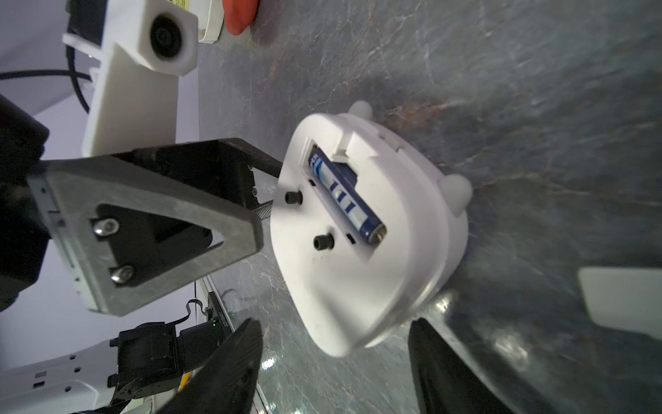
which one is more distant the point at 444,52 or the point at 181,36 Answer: I'd go with the point at 181,36.
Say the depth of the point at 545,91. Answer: Roughly 7.2 cm from the viewpoint.
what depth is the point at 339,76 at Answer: I'd say 14.7 cm.
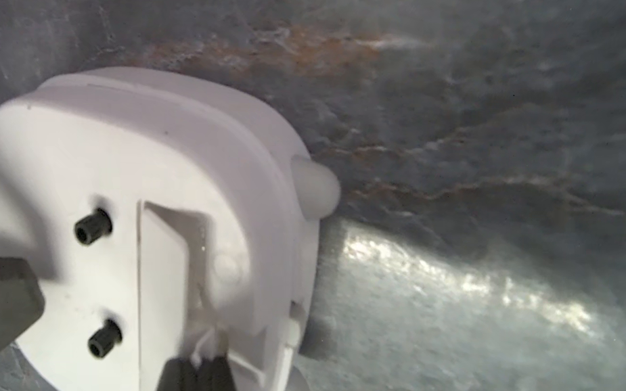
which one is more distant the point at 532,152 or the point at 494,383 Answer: I'd go with the point at 494,383.
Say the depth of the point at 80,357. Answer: Roughly 11.8 cm from the viewpoint.
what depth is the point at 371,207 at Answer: I'd say 12.2 cm.
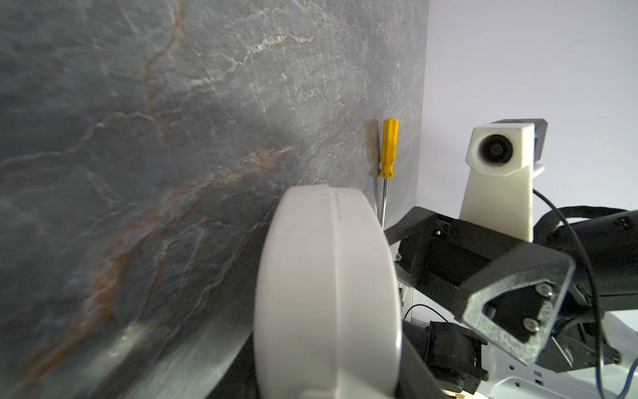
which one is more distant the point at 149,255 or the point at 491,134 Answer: I'd go with the point at 491,134.
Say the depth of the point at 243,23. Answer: Roughly 10.0 cm from the viewpoint.
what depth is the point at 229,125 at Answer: I'd say 9.9 cm.
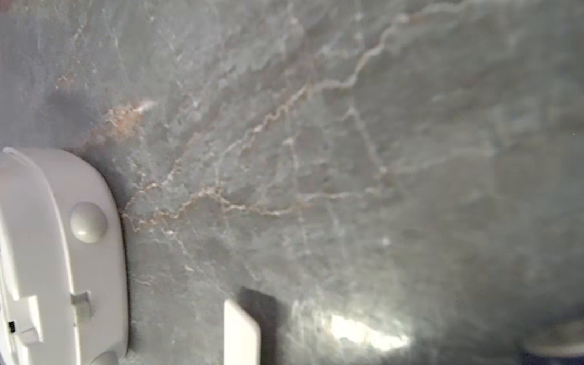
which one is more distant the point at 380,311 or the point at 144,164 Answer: I'd go with the point at 144,164.
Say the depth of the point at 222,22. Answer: Roughly 9.1 cm from the viewpoint.
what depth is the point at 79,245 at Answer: I'd say 12.5 cm.
